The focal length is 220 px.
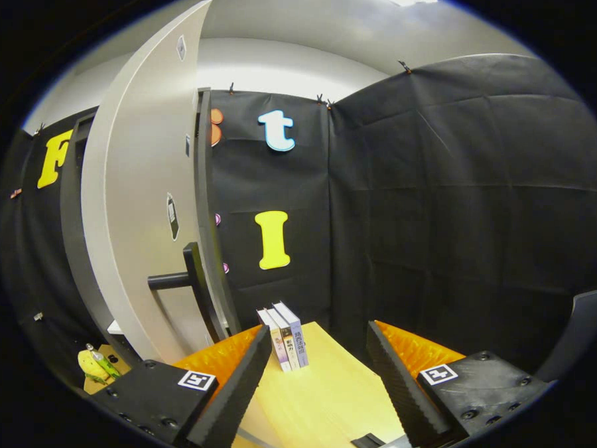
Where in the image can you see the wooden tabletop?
[322,398]

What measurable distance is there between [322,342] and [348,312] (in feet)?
1.062

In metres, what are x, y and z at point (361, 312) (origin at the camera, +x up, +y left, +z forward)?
(-0.506, -0.309, 0.972)

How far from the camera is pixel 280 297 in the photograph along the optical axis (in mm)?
1016

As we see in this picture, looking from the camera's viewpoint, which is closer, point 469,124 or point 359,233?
point 469,124

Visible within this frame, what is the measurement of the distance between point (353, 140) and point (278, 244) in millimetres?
663

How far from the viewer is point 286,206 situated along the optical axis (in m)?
1.006

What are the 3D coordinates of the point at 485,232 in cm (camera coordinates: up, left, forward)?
(-2.0, -56.5, 47.8)

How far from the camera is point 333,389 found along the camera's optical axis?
18.49 inches

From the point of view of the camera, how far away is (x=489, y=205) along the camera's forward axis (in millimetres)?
462

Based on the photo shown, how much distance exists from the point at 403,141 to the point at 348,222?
0.492m

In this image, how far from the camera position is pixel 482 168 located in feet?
1.516

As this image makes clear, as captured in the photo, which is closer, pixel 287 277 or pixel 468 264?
pixel 468 264

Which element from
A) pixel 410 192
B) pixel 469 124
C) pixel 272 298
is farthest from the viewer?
pixel 272 298

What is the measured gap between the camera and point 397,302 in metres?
0.788

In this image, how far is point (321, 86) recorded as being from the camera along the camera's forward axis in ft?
3.523

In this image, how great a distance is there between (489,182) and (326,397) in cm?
88.9

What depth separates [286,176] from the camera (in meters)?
0.999
